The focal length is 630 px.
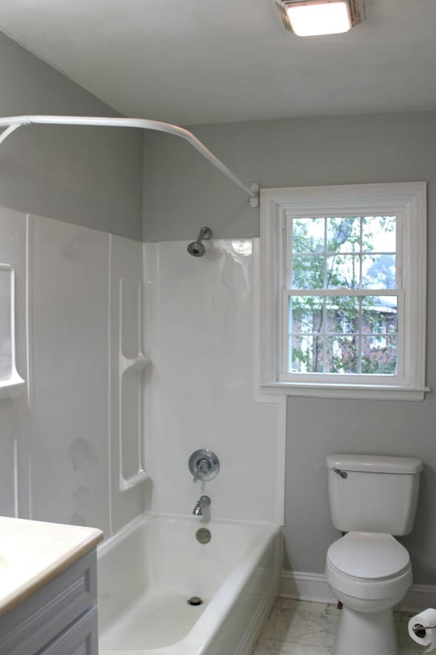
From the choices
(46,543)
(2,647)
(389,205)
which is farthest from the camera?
(389,205)

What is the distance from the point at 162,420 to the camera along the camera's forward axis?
3449 mm

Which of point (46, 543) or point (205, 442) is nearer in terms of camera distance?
point (46, 543)

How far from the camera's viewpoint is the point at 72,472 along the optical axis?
2.62 meters

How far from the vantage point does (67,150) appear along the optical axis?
2632mm

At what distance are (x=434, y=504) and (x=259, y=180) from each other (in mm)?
1868

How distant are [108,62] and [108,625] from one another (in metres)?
2.38

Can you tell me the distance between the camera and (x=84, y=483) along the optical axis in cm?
273

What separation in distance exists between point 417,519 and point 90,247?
2.07 m

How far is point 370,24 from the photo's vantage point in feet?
7.14

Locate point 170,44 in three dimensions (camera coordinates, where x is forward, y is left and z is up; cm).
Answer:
(234, 18, 104)

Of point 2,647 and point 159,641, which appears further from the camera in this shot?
point 159,641

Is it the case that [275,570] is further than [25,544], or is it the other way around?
[275,570]

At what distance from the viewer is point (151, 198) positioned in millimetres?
3452

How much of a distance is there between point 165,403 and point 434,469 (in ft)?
4.68

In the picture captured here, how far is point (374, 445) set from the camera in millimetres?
3187

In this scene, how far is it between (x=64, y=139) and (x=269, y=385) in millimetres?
1566

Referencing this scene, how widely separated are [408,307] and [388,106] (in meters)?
0.98

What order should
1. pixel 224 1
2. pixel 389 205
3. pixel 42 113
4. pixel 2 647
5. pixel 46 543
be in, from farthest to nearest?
pixel 389 205 → pixel 42 113 → pixel 224 1 → pixel 46 543 → pixel 2 647

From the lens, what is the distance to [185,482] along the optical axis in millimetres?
3427

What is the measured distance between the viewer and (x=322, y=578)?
3273mm

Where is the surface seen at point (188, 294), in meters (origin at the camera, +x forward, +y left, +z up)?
(3.40, 0.16, 0.18)

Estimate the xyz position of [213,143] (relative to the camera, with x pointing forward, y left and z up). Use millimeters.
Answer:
(3353, 23, 973)
